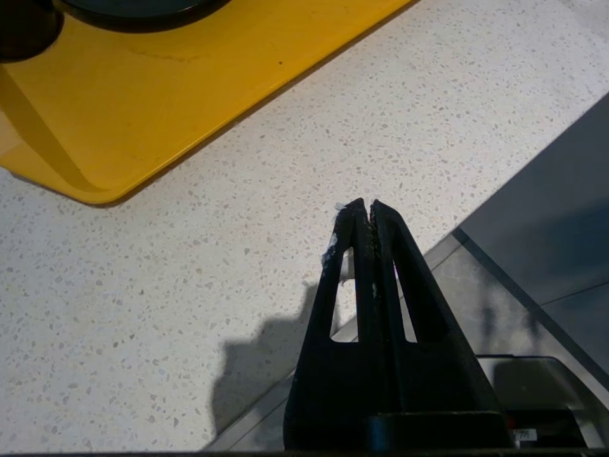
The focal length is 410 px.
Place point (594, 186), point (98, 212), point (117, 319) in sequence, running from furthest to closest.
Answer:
point (594, 186), point (98, 212), point (117, 319)

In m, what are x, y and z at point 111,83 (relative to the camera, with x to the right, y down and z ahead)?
(-0.154, -0.116, 0.343)

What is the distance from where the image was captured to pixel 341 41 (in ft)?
1.113

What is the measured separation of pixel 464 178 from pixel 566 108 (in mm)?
111

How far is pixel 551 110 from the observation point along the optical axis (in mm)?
321

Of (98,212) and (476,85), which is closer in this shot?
(98,212)

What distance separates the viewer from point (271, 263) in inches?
11.34

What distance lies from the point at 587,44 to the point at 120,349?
17.26 inches

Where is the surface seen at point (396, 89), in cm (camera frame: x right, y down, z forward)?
(7.5, -11.3, 33.4)

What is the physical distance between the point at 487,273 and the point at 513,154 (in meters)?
0.900

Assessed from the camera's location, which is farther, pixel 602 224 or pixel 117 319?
pixel 602 224

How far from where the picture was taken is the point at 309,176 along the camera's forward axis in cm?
31.0

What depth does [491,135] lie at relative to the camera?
31.5cm

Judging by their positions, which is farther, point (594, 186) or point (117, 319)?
point (594, 186)

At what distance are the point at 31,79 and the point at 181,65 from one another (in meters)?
0.120

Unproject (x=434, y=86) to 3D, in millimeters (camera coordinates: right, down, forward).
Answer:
(106, -116, 333)

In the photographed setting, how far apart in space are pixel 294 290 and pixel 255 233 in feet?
0.163

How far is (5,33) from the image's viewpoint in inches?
12.95

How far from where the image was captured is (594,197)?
2.077 ft

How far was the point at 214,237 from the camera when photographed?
29.6 cm

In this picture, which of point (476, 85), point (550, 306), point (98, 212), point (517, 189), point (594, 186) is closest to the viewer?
point (98, 212)

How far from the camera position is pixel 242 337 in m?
0.271

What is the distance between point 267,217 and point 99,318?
129mm
